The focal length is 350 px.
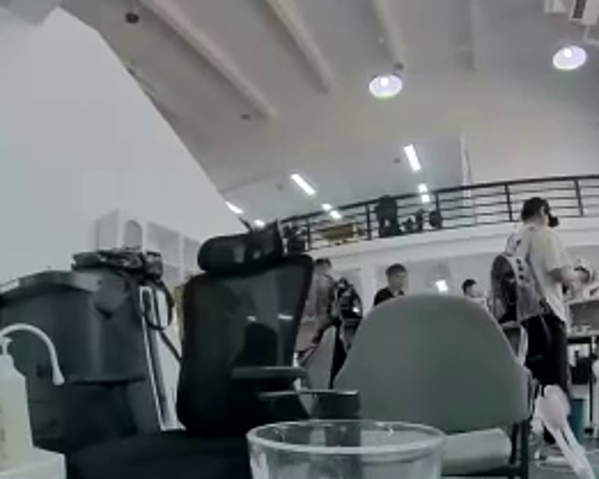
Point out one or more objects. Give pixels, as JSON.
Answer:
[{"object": "clear round drinking glass", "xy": [395, 461]}]

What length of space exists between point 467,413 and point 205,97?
272.00 inches

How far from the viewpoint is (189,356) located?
1125mm

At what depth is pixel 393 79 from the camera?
5.26 m

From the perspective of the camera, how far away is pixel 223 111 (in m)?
6.66

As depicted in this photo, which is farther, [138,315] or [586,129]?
[586,129]

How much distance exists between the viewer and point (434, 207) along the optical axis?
19.326ft

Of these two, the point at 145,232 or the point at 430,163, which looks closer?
the point at 145,232

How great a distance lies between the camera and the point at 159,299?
1.40 meters

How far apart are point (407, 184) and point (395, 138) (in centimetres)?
82.1

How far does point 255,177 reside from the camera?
6.90 m

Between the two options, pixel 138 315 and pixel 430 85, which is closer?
pixel 138 315

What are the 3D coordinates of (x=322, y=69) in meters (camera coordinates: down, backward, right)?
(-2.864, -5.969, 0.336)

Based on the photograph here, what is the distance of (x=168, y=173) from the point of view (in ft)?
11.39

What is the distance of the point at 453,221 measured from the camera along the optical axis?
5560 millimetres

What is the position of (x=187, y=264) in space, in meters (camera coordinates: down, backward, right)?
(0.198, -3.162, -1.019)

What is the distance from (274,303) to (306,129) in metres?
5.85

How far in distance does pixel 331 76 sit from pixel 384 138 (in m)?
1.39
